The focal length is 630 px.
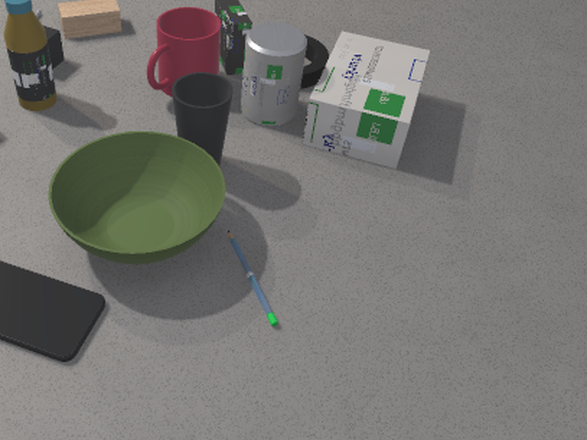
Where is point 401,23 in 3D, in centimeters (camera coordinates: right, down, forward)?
(16.9, -31.2, 103.4)

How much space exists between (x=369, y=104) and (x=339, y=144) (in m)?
0.062

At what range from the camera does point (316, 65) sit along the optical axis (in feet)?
2.894

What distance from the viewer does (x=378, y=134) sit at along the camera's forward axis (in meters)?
0.758

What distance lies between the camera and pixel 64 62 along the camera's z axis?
34.10 inches

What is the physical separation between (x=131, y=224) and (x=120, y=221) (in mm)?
13

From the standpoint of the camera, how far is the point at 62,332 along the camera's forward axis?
0.562 metres

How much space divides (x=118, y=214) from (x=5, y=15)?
1.584ft

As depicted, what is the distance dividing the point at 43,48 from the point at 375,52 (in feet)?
1.371

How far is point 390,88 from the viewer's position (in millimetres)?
780

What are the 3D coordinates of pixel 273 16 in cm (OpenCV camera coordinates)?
(-3.3, -32.5, 101.2)

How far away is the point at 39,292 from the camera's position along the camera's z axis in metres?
0.588

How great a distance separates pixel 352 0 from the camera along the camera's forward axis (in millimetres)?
1072

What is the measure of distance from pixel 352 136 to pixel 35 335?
424 mm

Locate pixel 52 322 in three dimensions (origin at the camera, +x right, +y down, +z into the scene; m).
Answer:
(-0.223, 0.095, 0.567)

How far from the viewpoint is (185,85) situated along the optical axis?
696 mm

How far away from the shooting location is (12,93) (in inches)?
31.74
